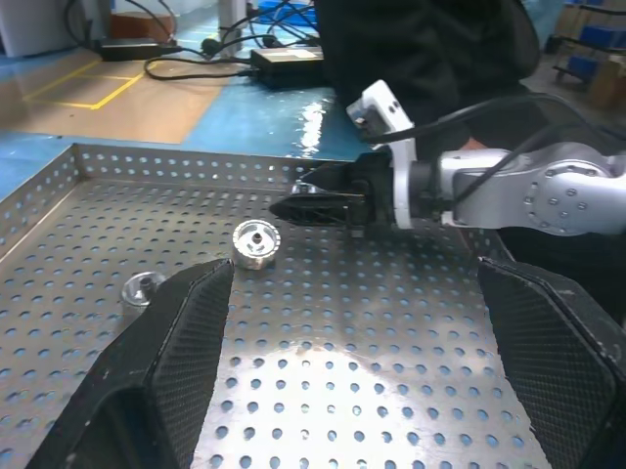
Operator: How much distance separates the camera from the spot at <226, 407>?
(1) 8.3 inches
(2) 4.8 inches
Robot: 1
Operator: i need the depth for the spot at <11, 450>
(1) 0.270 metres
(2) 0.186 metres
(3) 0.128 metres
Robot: 2
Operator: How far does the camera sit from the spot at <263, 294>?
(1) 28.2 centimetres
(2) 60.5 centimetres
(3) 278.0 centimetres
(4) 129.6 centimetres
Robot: 1
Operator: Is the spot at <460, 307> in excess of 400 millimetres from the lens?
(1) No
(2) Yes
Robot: 1
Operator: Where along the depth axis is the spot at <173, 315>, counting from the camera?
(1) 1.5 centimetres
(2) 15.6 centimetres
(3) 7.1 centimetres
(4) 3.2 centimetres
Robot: 3
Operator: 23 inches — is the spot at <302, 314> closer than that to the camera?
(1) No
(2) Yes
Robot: 2
